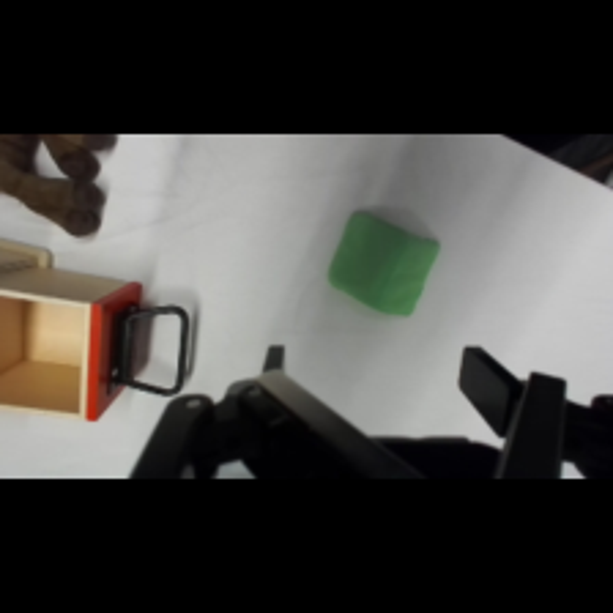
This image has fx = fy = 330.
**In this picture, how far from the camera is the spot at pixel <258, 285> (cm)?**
35.8

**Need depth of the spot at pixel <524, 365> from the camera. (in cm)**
37.8

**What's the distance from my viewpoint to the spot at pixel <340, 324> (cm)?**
36.8

